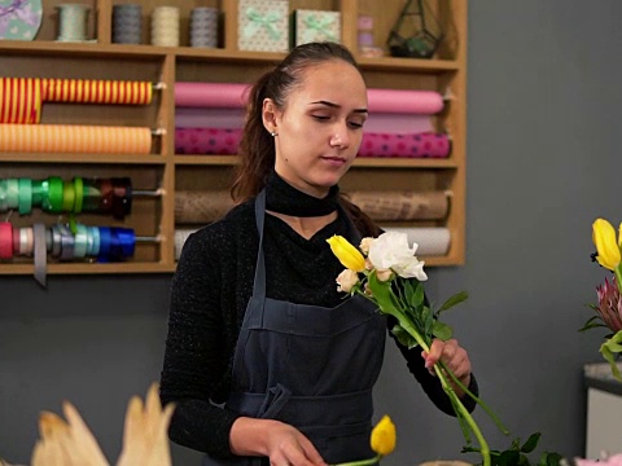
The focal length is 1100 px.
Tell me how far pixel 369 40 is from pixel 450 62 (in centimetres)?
24

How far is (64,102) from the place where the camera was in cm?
295

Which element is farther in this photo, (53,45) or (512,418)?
(512,418)

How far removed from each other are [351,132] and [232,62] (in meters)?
1.15

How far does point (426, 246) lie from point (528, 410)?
0.68 m

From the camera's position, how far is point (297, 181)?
2081mm

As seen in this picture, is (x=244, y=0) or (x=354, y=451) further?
(x=244, y=0)

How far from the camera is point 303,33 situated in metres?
3.06

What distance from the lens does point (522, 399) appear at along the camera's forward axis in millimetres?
3446

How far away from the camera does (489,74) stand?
3393 mm

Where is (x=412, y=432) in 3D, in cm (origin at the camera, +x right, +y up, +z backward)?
(31, -60, -332)

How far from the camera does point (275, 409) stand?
6.59ft

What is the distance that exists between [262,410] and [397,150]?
1.32 meters

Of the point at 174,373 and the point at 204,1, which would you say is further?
the point at 204,1

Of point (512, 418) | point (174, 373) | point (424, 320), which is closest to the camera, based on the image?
point (424, 320)

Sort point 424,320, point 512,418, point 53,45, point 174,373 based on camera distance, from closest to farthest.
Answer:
point 424,320 < point 174,373 < point 53,45 < point 512,418

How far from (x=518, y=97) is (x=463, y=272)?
577 millimetres

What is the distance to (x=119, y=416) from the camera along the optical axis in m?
3.08

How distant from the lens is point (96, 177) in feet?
9.83

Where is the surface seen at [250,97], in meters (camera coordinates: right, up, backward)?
(-0.12, 0.28, -2.25)

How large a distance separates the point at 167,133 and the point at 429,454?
125cm

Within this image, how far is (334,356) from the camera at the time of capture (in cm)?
209

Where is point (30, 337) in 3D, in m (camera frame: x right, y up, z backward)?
(-0.75, -0.28, -2.98)
